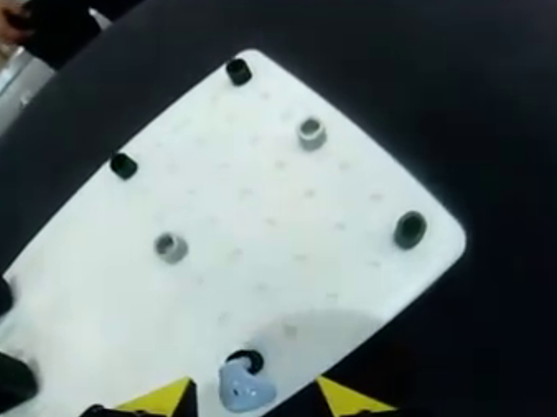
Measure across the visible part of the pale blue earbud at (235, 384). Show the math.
Physical size ≈ 1.5 cm
Edge pixels: (218, 389), (264, 376)
Apparent size = √((264 − 218)² + (389 − 376)²) = 48 px
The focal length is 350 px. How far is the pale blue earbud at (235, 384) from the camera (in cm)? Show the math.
Depth = focal length × physical size / apparent size = 350 × 1.5 / 48 = 10.9 cm
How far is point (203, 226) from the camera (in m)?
0.154
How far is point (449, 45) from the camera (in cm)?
15.4
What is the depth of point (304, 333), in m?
0.130
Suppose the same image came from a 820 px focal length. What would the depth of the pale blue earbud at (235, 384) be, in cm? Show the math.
Depth = focal length × physical size / apparent size = 820 × 1.5 / 48 = 25.6 cm
